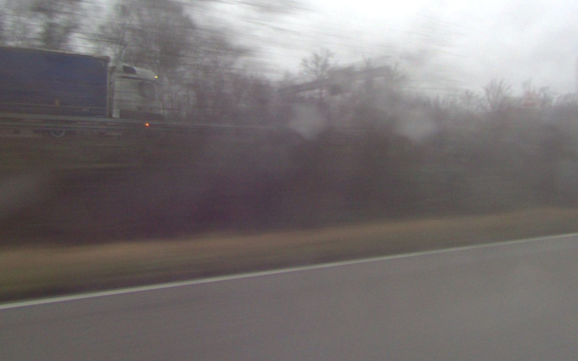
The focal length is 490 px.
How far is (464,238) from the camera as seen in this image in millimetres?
8358

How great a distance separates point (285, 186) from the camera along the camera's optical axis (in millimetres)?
12261

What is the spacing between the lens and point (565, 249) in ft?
25.3

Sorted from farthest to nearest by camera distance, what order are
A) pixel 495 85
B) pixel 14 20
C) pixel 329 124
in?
pixel 495 85, pixel 329 124, pixel 14 20

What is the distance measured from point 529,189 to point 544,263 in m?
10.1

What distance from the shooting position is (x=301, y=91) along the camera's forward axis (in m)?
16.0

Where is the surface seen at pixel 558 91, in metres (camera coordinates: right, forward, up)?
(17.33, 32.18, 5.56)

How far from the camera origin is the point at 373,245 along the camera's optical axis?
7486mm

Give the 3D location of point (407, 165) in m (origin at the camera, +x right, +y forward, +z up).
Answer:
(3.43, 14.41, 0.45)

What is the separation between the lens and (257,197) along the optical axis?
38.6ft

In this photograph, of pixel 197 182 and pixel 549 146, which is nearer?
pixel 197 182

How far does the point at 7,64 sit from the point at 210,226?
549 cm

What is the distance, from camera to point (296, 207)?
39.4 feet

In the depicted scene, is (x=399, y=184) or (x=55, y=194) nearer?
(x=55, y=194)

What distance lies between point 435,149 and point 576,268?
1036 centimetres

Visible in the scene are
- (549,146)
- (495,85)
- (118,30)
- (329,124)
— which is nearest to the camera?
(118,30)

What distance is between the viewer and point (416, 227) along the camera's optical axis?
8.88 metres

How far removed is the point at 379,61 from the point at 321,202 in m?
6.81

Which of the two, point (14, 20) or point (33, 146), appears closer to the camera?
point (33, 146)

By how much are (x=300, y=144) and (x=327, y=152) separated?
0.77 metres

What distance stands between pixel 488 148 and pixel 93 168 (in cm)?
1293

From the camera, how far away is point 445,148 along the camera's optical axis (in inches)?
633

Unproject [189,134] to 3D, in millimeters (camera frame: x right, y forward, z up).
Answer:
(-2258, 10949, 1002)
